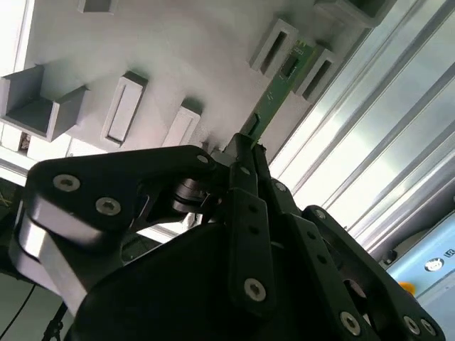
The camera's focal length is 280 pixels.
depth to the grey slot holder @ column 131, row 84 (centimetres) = 20.7
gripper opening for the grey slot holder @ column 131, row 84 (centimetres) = 1.8
